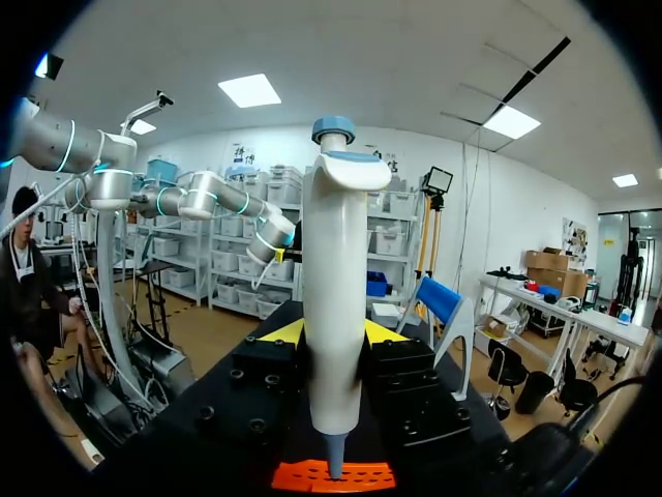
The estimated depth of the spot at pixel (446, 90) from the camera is 5.1 feet.
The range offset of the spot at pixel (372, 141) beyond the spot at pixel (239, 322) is 1.5 feet.
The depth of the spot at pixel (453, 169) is 8.4 feet.
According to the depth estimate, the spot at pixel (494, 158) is 8.2 feet from the camera.
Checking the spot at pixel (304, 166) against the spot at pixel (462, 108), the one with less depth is the spot at pixel (462, 108).
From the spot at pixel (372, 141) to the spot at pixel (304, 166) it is 3.2 feet.
